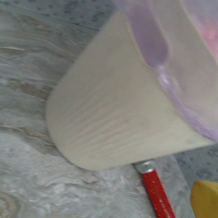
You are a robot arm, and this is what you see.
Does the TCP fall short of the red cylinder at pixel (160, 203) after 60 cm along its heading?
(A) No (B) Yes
(A) No

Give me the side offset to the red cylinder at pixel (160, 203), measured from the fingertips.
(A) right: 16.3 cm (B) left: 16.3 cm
(A) right: 16.3 cm

